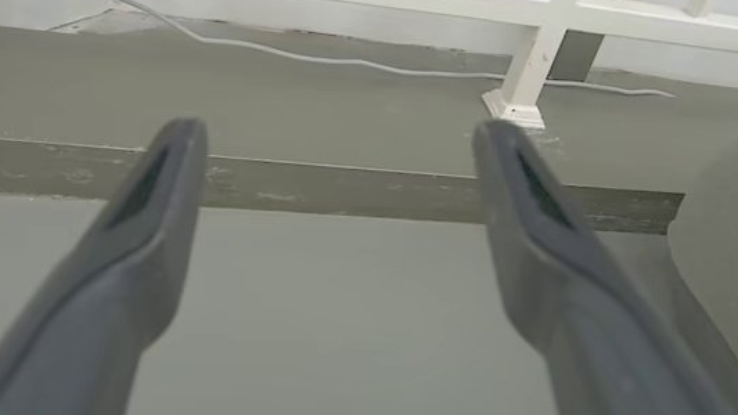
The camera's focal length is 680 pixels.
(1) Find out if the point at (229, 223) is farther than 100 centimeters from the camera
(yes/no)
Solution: No
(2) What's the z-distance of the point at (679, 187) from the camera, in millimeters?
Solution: 919 millimeters
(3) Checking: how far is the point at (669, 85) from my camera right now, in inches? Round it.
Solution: 46 inches
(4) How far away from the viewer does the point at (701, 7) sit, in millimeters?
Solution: 887 millimeters
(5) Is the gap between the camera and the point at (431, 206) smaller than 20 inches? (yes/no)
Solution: No
